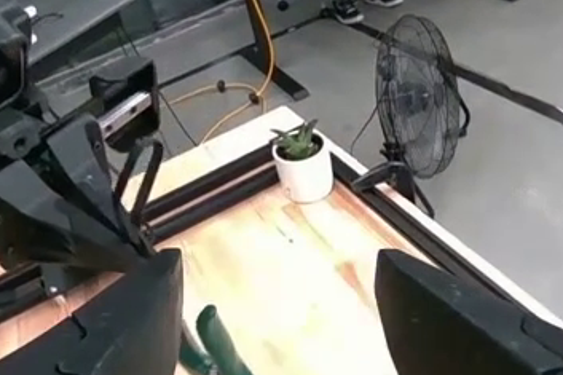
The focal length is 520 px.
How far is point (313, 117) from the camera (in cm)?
241.4
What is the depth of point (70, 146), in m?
0.250
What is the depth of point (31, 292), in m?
0.699
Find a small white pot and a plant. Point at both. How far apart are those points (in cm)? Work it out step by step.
Small white pot: pixel (305, 176), depth: about 70.0 cm
Plant: pixel (299, 146), depth: about 70.0 cm
Gap across the image: about 4.2 cm
Depth gap = 70.0 - 70.0 = 0.0 cm
Total distance = sqrt(gap across the image^2 + depth gap^2) = sqrt(4.2^2 + 0.0^2) = 4.2 cm
